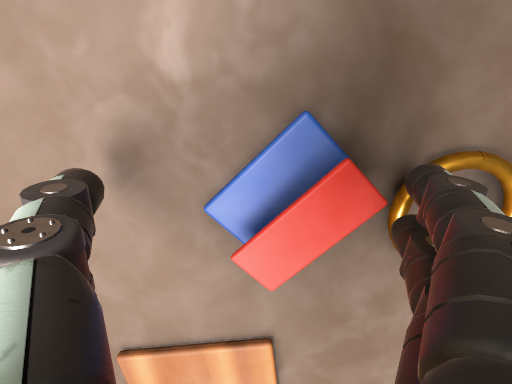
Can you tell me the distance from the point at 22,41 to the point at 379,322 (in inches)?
12.69

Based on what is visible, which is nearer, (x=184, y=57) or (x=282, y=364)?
(x=184, y=57)

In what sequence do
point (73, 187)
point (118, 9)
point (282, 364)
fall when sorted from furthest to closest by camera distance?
1. point (282, 364)
2. point (118, 9)
3. point (73, 187)

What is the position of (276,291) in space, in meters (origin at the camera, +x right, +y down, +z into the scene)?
(0.017, 0.082, 0.232)

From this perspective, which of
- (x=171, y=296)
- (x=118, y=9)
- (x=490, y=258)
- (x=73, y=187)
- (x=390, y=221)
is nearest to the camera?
(x=490, y=258)

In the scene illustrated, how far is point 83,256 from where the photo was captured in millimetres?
93

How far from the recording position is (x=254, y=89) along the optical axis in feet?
0.56

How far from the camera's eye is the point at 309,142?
17.4 centimetres

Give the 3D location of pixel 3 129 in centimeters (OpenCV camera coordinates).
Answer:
(-15.9, -3.9, 17.8)

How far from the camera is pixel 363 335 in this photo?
252mm

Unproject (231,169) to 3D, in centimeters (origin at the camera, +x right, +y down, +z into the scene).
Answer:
(-1.6, -1.5, 18.9)

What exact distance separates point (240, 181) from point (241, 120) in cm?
3.9

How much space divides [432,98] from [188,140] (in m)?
0.15

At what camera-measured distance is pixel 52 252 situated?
80 millimetres

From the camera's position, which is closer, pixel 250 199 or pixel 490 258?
pixel 490 258

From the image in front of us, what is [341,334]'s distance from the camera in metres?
0.25

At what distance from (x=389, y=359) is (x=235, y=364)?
0.14 meters

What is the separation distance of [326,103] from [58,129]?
16.8 cm

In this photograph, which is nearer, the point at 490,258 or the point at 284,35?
the point at 490,258

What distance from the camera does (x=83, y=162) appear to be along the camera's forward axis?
0.613ft

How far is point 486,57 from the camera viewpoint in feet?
0.54

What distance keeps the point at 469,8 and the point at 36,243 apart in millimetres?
224

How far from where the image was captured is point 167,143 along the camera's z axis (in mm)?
182
